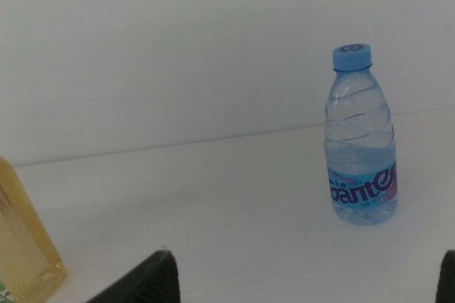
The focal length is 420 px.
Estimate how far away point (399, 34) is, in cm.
56.5
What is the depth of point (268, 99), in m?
0.618
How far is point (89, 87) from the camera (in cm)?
61.7
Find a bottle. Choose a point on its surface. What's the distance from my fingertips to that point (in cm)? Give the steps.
Where the fingertips would meet: pixel (305, 286), depth ≈ 11.9 cm
Bottle: pixel (359, 131), depth ≈ 36.7 cm
Forward = object depth - fingertip depth = 36.7 - 11.9 = 24.8 cm
Right of the fingertips ≈ 6.2 cm
Down from the fingertips ≈ -6.7 cm
Straight-line distance = √(forward² + right² + down²) = √(24.8² + 6.2² + (-6.7)²) = 26.4 cm
